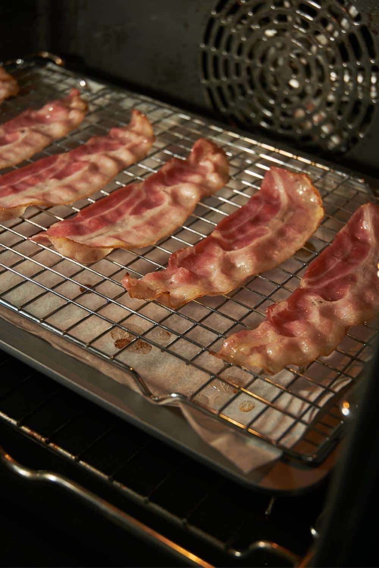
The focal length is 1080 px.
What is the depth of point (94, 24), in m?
0.981
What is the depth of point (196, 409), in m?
0.653
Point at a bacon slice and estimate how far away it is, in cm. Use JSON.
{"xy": [240, 242], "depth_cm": 80.0}
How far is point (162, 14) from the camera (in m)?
0.931
